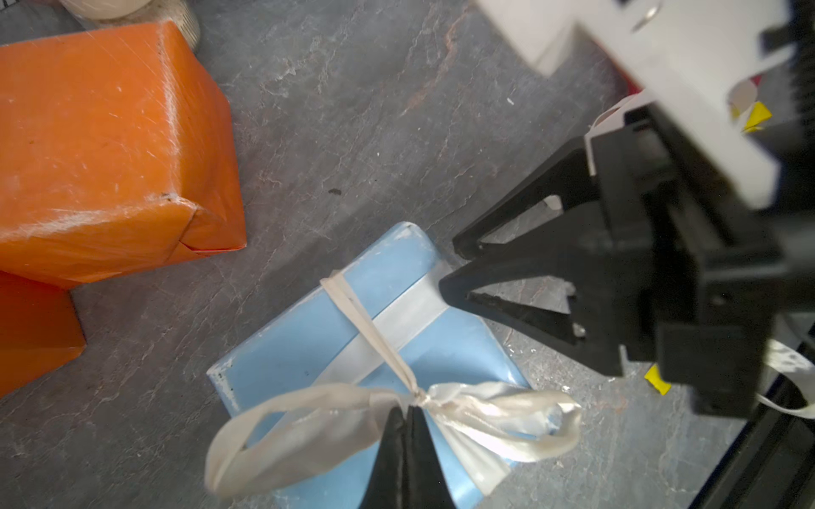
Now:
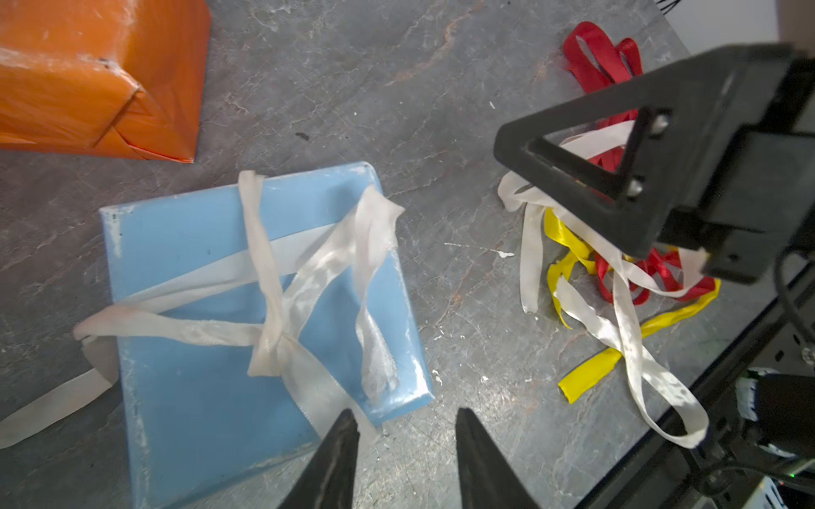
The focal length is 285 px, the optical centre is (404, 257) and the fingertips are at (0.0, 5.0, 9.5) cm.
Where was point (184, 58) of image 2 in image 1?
[220, 157]
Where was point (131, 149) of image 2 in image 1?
[196, 253]
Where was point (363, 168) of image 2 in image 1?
[407, 230]
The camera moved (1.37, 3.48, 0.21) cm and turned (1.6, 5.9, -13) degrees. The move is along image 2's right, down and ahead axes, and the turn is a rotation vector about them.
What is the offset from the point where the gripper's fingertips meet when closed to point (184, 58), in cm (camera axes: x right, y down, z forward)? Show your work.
In image 1: (220, 157)
Lens distortion: small, but non-square pixels can throw off triangulation
Depth by eye ≈ 20.0 cm
Right of the camera ≈ -15.5 cm
Down from the camera ≈ -13.1 cm
Offset = (right, down, depth) − fingertips = (-15.5, -13.1, 20.0) − (0.0, 5.0, 9.5) = (-15.5, -18.1, 10.5) cm
Would closing now pinch that exact spot? no
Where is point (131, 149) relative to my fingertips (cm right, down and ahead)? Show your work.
In image 1: (196, 253)
Lens distortion: small, but non-square pixels can throw off triangulation
Depth by eye ≈ 19.6 cm
Right of the camera ≈ -18.8 cm
Down from the camera ≈ -7.0 cm
Offset = (right, down, depth) − fingertips = (-18.8, -7.0, 19.6) − (0.0, 5.0, 9.5) = (-18.8, -12.0, 10.1) cm
Would closing now pinch that exact spot? no
